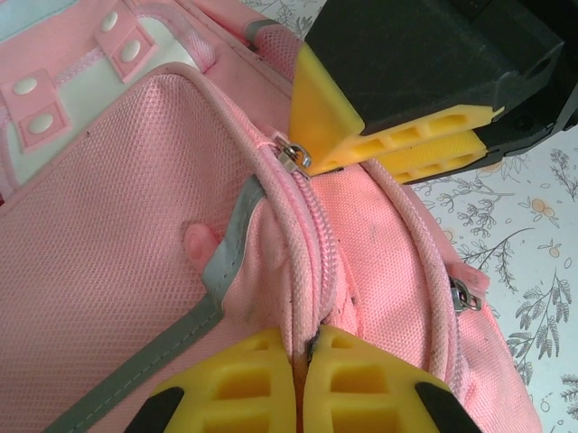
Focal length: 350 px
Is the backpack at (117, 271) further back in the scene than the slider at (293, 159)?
Yes

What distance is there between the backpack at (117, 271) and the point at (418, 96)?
About 117 mm

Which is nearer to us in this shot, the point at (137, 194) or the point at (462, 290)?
The point at (462, 290)

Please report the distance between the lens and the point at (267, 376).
About 69 mm

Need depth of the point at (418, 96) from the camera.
About 89 mm

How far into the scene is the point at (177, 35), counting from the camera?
About 175 mm

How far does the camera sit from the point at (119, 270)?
About 130 mm

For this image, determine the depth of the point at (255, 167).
About 93 mm

